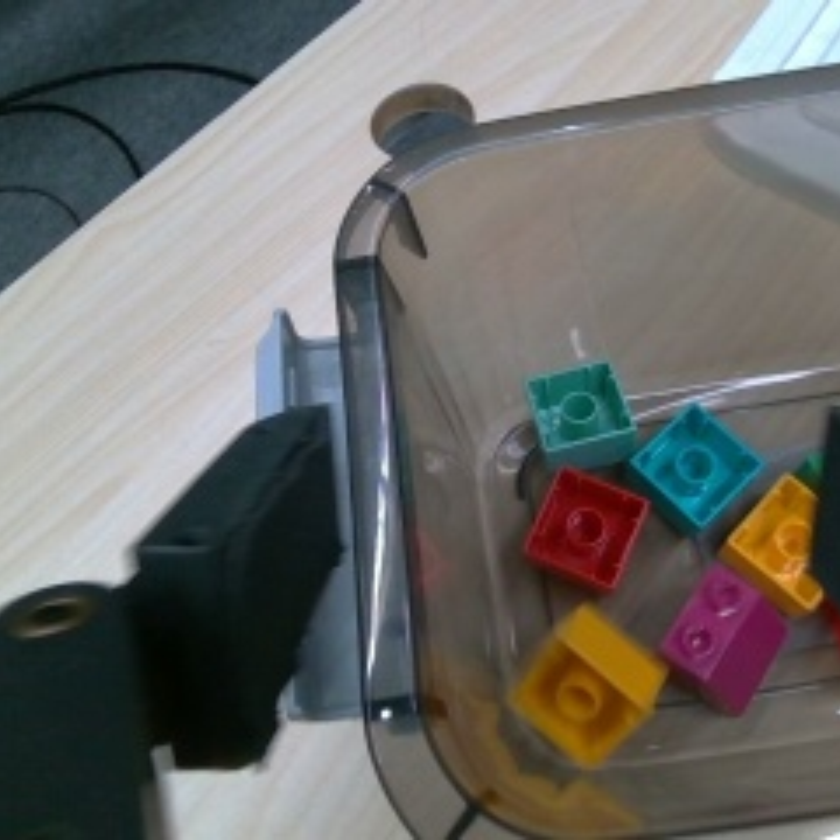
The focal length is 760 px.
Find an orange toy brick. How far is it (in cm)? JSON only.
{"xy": [586, 691], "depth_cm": 22.3}
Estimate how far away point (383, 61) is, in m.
0.382
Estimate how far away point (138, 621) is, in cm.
7.1
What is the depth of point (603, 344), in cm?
26.3
